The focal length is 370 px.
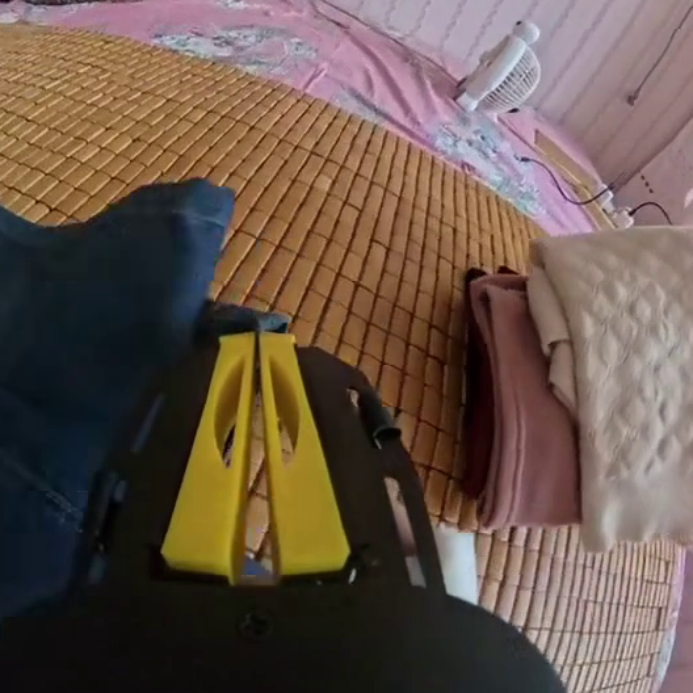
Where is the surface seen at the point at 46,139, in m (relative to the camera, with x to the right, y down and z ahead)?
(-0.386, -0.284, 0.332)

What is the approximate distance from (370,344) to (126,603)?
1.148ft

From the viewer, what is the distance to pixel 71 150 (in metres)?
0.342

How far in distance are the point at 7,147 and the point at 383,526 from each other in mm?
585

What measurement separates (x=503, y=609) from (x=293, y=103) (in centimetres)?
78.8

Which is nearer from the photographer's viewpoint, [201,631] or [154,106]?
[201,631]

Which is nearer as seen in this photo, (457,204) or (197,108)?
(197,108)

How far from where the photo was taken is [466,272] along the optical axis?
51.8cm

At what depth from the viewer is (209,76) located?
1.759 ft

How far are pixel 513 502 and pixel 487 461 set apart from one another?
0.044m

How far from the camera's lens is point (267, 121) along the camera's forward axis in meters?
0.511

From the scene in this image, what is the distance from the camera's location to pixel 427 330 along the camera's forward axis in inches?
16.94

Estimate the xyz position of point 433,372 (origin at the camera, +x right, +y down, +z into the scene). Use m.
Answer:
(0.096, 0.028, 0.404)

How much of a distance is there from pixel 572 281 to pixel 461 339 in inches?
6.26

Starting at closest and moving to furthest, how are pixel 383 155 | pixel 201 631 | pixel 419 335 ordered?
pixel 201 631 < pixel 419 335 < pixel 383 155

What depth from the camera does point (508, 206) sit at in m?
0.700

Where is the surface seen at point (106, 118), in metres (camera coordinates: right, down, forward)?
(-0.329, -0.335, 0.391)

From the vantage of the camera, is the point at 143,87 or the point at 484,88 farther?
the point at 484,88

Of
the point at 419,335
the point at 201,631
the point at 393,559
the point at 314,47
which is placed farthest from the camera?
the point at 314,47

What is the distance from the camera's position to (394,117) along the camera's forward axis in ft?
2.277

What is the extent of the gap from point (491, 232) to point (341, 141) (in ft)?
0.977

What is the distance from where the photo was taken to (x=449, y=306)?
46.9 cm

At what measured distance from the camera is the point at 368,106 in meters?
0.675
